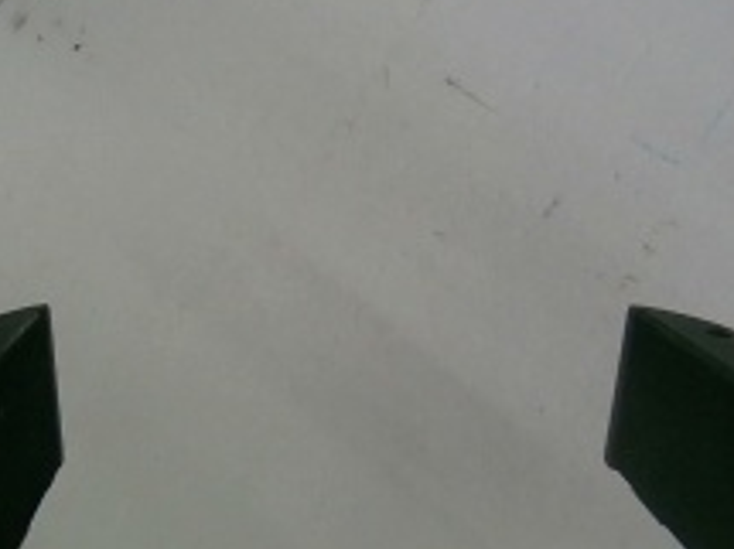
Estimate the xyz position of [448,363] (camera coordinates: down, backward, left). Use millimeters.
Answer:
(24, -200, -21)

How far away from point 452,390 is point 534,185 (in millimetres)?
59

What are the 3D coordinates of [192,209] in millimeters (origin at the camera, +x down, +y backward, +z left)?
(-19, -210, 50)

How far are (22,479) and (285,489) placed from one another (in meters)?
0.118

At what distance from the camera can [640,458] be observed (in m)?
0.098

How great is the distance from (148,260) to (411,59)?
0.094 metres

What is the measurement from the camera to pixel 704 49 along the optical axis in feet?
0.698

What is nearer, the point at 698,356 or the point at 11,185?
the point at 698,356

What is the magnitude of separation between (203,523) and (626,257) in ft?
0.434

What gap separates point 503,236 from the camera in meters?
0.206

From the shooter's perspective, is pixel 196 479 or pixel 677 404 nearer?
pixel 677 404

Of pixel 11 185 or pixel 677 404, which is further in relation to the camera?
pixel 11 185

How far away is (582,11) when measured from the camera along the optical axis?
0.709 ft

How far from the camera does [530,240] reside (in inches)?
8.08

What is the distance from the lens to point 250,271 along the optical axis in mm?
207

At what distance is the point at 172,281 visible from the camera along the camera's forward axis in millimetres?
207

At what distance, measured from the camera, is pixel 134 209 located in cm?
21.1

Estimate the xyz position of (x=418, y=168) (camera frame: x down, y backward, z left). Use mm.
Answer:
(-29, -210, -13)

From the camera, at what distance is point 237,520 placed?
0.194m

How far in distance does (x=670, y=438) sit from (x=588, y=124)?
13.4 centimetres

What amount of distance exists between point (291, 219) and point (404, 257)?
0.033m
